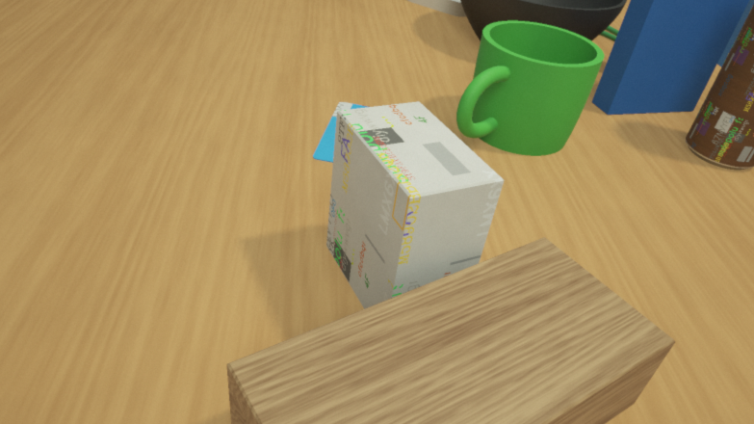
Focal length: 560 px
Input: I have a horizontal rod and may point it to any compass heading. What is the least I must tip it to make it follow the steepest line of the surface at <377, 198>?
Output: 90°
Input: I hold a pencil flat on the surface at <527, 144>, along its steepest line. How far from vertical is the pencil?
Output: 8°
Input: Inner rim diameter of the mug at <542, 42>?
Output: 7.4 centimetres
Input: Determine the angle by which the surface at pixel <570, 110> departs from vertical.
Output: 3°
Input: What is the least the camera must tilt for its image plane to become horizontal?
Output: 54°
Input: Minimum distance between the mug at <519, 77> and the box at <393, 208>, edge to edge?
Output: 8.6 centimetres
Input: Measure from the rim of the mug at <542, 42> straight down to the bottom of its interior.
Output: 6.6 centimetres
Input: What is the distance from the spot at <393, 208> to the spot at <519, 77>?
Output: 19.4 centimetres
